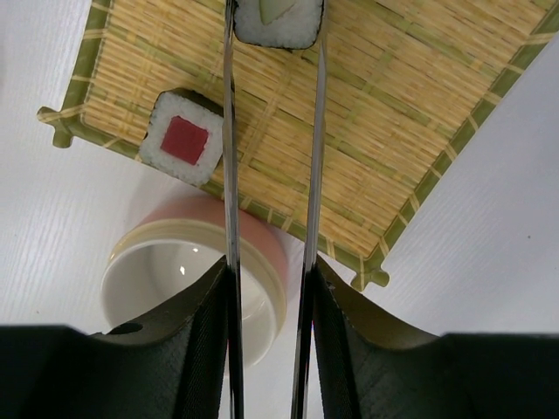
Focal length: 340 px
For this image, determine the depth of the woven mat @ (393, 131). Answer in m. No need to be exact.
0.19 meters
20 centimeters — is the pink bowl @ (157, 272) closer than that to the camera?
nope
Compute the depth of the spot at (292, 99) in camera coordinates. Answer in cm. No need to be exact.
19 centimeters
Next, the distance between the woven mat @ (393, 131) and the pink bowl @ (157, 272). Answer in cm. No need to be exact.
18 centimeters
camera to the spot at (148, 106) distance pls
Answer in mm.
196 millimeters
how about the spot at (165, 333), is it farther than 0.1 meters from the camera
nope
